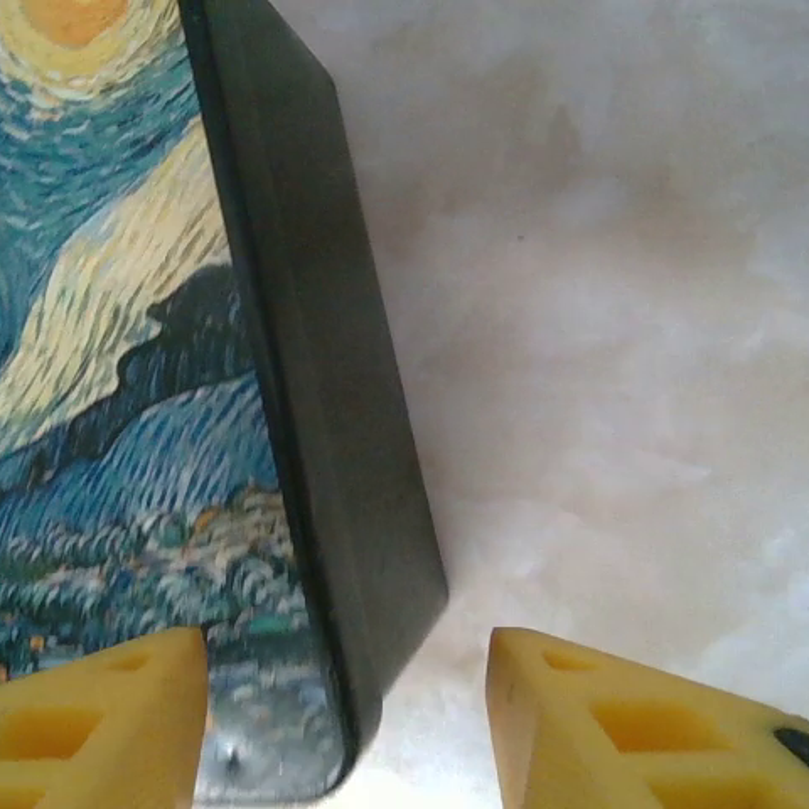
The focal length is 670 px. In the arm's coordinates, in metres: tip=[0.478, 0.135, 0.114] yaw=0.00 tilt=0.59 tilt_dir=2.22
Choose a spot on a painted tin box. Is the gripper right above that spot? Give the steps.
Painted tin box: at (103, 408)
Where the gripper would land: (479, 539)
Offset right in the picture ≈ -0.054 m
Offset up in the picture ≈ 0.036 m
Picture right, in the arm's axes = (cos(yaw), sin(yaw)) = (cos(0.00), sin(0.00)) = (1.000, 0.000)
Picture up, in the arm's axes = (-sin(yaw), cos(yaw)) = (0.000, 1.000)
Move = offset right × picture right + offset up × picture up = -0.054 × (1.000, 0.000) + 0.036 × (0.000, 1.000) = (-0.054, 0.036) m
New position = tip + move = (0.478, 0.135) + (-0.054, 0.036) = (0.424, 0.171) m
Distance to move = √((-0.054)² + 0.036²) = 0.065 m
Lined up (within 0.02 m)? 0.065 ≥ 0.02, so no
